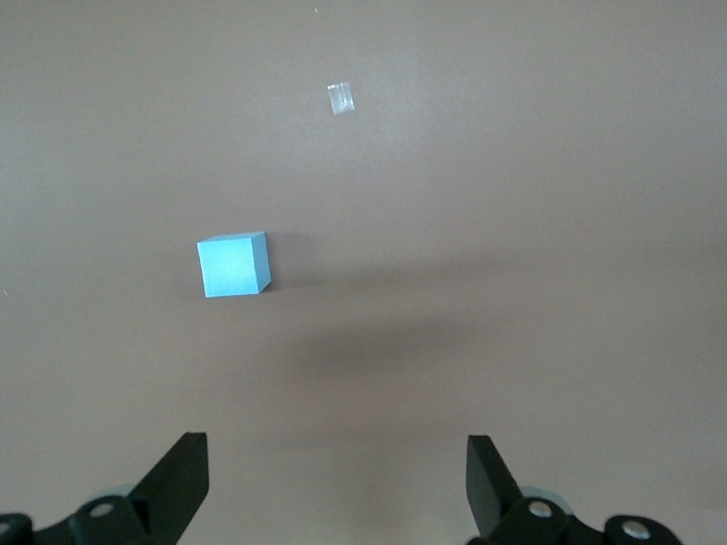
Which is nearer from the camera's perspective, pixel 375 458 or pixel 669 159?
pixel 669 159

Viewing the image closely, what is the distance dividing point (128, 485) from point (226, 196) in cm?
42.8

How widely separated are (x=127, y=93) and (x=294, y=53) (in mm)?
191

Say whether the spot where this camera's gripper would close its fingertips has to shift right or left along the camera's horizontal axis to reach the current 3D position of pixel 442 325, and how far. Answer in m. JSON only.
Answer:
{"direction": "right", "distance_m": 0.103}

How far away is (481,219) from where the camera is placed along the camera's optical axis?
51.2 cm

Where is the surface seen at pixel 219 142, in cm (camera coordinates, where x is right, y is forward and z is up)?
(-16.6, 49.5, 15.2)

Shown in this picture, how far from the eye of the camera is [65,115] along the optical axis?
0.488 meters

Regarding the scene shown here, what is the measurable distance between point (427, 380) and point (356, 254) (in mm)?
187

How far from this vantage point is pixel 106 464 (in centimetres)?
60.0

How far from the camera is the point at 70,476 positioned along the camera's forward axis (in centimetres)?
60.6

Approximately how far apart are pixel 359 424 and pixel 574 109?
18.01 inches

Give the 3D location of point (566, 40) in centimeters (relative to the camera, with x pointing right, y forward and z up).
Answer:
(21.2, 46.4, 25.2)

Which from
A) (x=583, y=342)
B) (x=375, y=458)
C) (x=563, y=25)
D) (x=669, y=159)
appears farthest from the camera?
(x=375, y=458)

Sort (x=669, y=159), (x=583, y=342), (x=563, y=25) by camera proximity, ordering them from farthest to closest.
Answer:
(x=583, y=342)
(x=669, y=159)
(x=563, y=25)

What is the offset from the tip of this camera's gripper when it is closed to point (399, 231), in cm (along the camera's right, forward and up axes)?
(4.8, 35.2, 11.7)

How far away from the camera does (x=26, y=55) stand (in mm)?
474

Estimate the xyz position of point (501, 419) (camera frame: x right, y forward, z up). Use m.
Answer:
(0.176, 0.575, -0.186)

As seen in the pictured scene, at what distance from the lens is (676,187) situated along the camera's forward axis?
1.640 ft

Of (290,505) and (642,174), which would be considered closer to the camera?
(642,174)

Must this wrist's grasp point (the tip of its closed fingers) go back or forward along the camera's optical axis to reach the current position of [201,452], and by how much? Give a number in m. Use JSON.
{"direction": "back", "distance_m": 0.018}

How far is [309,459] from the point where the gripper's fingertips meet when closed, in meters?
0.472

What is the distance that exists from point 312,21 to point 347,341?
0.364 meters

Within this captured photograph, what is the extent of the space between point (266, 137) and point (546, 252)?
35.1 centimetres

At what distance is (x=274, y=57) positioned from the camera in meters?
0.471

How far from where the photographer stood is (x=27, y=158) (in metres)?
0.500

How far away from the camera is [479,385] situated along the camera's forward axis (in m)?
0.564

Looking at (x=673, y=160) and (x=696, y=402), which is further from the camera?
(x=696, y=402)
